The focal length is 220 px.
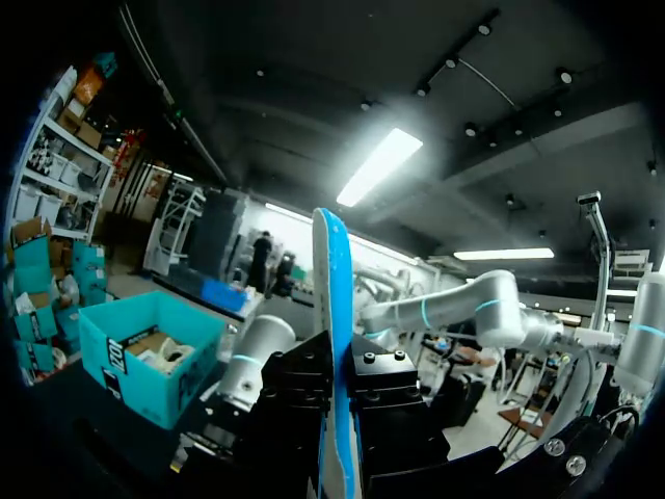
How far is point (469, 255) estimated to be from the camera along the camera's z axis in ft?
12.666

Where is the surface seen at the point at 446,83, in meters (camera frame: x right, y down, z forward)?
(0.942, -1.516, 1.312)

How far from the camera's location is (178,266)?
1.467 meters

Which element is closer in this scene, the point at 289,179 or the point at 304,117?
the point at 304,117

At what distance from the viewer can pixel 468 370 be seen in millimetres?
1690

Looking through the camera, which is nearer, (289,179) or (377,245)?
(289,179)

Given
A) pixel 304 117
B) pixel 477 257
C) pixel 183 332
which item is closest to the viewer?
pixel 183 332

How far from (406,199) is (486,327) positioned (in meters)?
3.071

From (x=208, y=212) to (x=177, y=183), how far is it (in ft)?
8.540

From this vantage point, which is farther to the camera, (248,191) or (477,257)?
(248,191)

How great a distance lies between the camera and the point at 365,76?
157.5cm

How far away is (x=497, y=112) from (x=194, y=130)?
13.644 ft

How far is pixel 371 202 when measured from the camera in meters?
4.029

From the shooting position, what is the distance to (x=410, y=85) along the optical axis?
1.507m

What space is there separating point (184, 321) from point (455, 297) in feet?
2.768

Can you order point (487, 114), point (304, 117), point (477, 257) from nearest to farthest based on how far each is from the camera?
point (487, 114)
point (304, 117)
point (477, 257)

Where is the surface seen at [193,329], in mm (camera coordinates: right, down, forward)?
(-499, 251, 606)

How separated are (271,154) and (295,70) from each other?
1.968 m

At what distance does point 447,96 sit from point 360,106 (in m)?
0.965

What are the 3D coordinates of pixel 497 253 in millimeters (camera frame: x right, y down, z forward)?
(2843, -52, 3218)

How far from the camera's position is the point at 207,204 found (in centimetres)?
164.4

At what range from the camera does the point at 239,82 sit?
6.225 ft

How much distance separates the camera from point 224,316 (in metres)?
1.220
